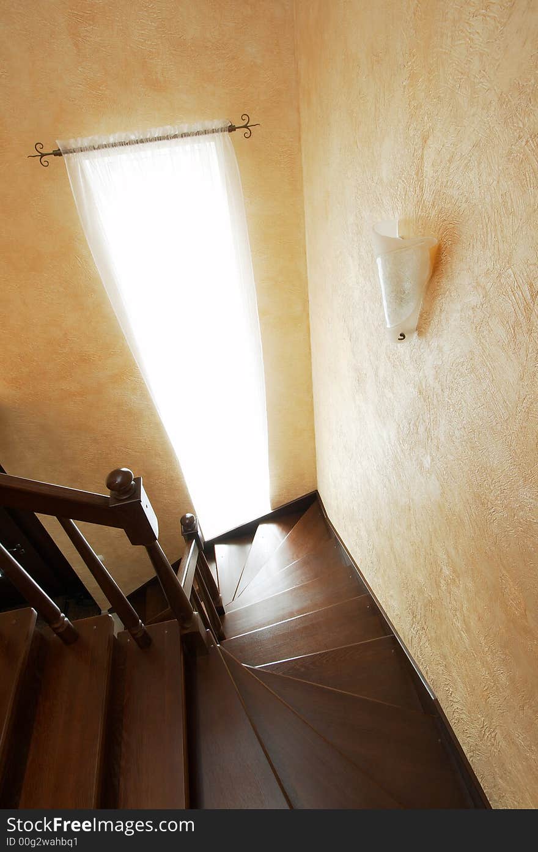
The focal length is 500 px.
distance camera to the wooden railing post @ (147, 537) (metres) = 1.9
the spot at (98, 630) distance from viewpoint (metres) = 2.0
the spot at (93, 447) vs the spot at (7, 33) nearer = spot at (7, 33)
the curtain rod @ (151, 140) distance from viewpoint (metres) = 2.6
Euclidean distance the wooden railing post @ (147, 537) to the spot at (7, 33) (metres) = 2.5
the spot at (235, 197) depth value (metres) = 2.8
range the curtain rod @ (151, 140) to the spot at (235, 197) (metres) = 0.5
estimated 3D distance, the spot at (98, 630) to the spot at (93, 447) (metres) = 1.9
